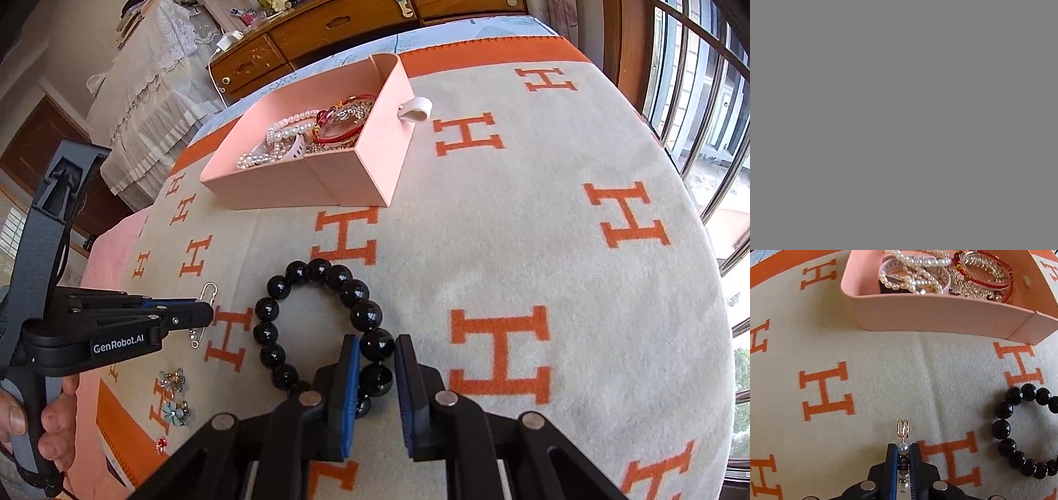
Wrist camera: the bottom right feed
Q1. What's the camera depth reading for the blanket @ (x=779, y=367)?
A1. Estimated at 15.6 cm.

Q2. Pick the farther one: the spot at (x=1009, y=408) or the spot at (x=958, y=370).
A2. The spot at (x=958, y=370) is further away.

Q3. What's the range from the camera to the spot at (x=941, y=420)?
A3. 14.0 cm, roughly.

